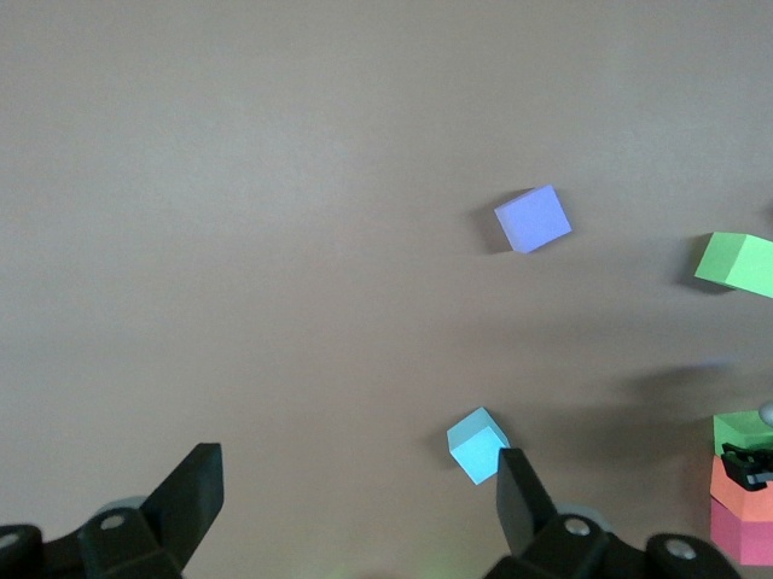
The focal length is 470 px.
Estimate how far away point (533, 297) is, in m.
0.614
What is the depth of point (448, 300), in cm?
61.9
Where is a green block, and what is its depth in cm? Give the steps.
Position in the image: (737, 259)
Opposite edges: (733, 287), (746, 235)
Size in pixels = √((746 - 733)² + (287 - 235)²) = 54 px
Actual size ≈ 6.1 cm
Distance from the camera = focal length × actual size / size in pixels = 470 × 6.1 / 54 = 53.1 cm
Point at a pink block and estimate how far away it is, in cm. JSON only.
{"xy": [744, 539], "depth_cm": 59.8}
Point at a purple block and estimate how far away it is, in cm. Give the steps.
Position in the image: (533, 220)
Opposite edges: (521, 196), (545, 243)
Size in pixels = √((545 - 521)² + (243 - 196)²) = 53 px
Actual size ≈ 6.1 cm
Distance from the camera = focal length × actual size / size in pixels = 470 × 6.1 / 53 = 54.1 cm
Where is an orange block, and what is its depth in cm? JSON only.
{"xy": [747, 506], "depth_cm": 59.0}
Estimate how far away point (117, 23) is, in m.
0.571
